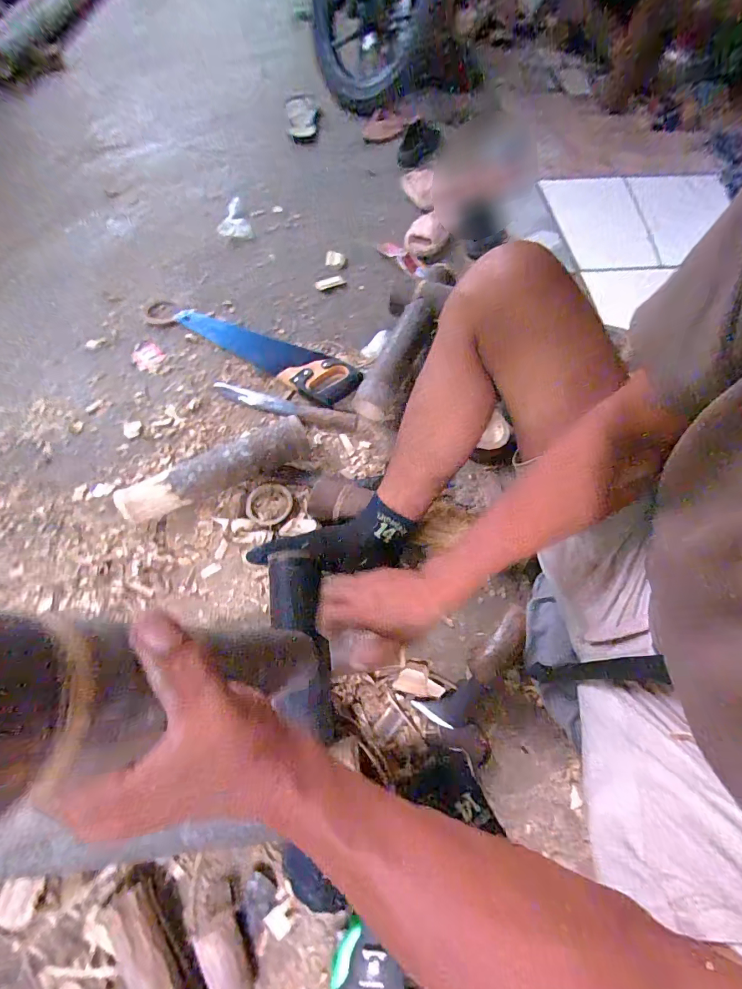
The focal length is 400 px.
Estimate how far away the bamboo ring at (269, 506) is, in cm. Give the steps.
Edges: (244, 506), (294, 505)
Real span across the line of sight ≈ 8.5 cm
Apparent span = √((294 − 244)² + (506 − 505)²) = 50 px
Distance from the camera = focal length × real span / apparent span = 400 × 8.5 / 50 = 68.0 cm
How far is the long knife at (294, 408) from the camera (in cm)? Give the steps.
Edges: (216, 391), (358, 425)
Real span across the line of sight ≈ 28.6 cm
Apparent span = √((358 − 216)² + (425 − 391)²) = 146 px
Distance from the camera = focal length × real span / apparent span = 400 × 28.6 / 146 = 78.4 cm
